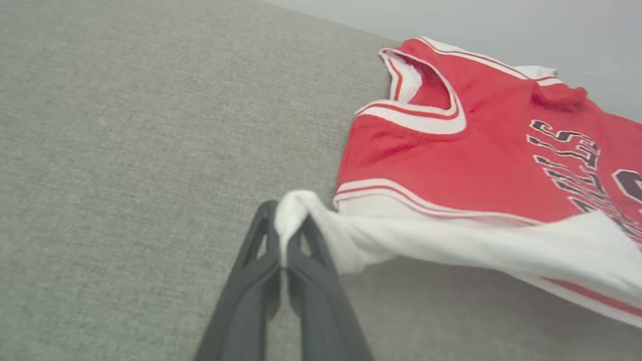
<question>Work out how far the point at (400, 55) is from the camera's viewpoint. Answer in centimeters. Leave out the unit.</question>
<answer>36</answer>
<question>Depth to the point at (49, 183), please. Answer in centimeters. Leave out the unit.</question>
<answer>17</answer>
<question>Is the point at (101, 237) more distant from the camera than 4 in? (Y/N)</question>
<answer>Y</answer>
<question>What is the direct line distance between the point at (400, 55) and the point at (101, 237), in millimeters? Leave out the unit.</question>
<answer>312</answer>
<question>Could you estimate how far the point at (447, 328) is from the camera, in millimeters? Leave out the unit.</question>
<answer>176</answer>
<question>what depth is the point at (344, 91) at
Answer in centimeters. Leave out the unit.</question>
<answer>29</answer>
